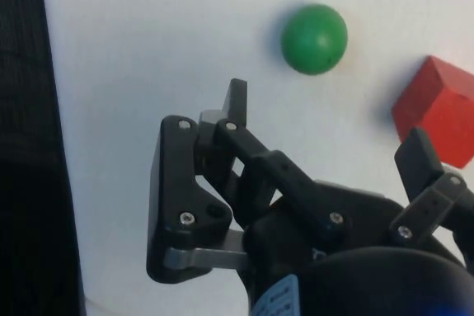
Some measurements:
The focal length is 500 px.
Question: What's the green ball's width?
Options: 78mm | 43mm | 23mm | 13mm
Answer: 43mm

Question: Can you tell how far the green ball is from the camera?
Options: 145mm | 309mm
Answer: 309mm

Question: depth from camera for the red cube
Options: 321mm | 153mm
Answer: 321mm

